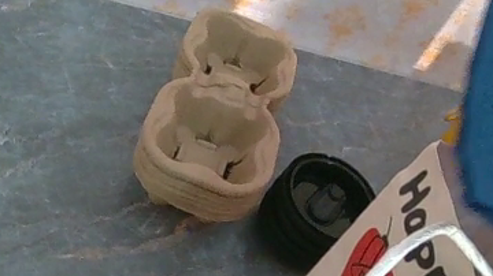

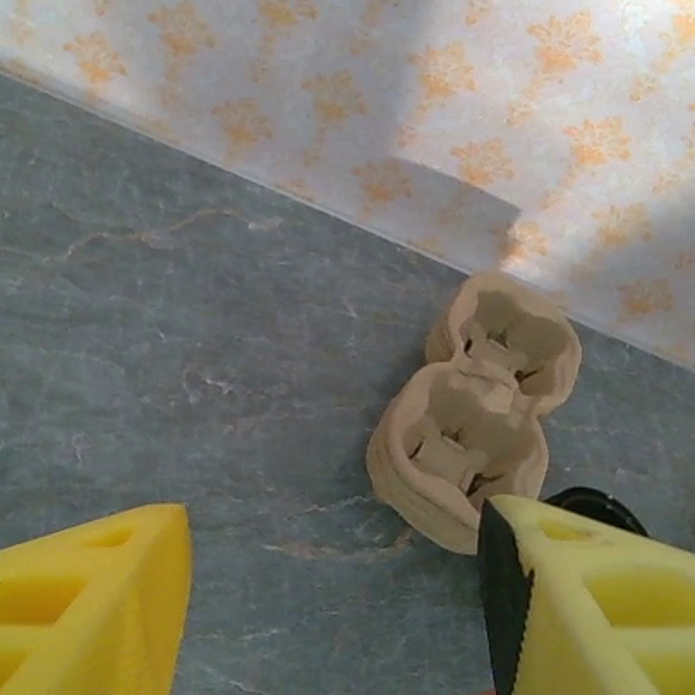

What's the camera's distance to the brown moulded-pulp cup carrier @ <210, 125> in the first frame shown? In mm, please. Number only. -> 463
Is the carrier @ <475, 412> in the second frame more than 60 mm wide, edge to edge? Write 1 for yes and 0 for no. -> 1
